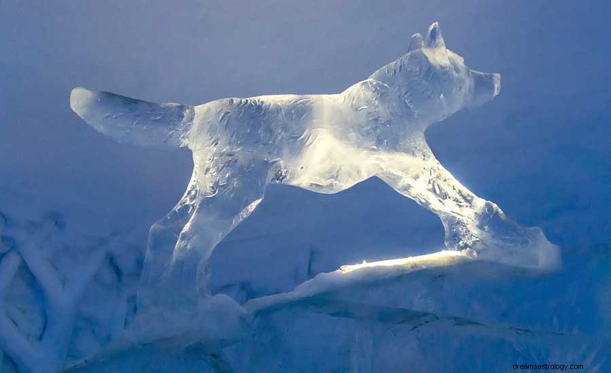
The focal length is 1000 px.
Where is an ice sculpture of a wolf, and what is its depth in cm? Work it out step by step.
Pixel: (311, 159)
Edges: (91, 125), (498, 91)
Size in pixels = √((498 − 91)² + (125 − 91)²) = 408 px
True size ≈ 122.0 cm
Distance = focal length × true size ÷ size in pixels = 1000 × 122.0 ÷ 408 = 299.0 cm
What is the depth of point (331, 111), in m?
3.039
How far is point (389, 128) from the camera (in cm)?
301.5
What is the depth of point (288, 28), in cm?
371.4
